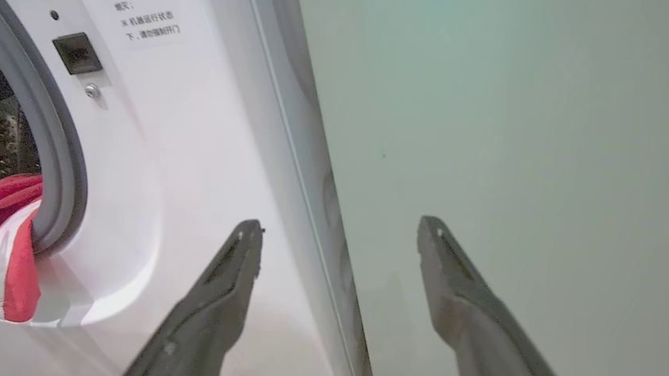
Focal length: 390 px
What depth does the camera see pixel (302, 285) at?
29 centimetres
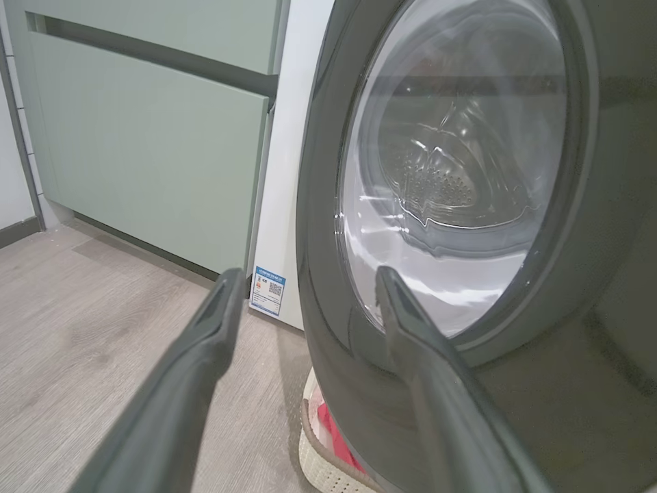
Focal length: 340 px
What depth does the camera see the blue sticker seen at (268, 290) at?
70 centimetres
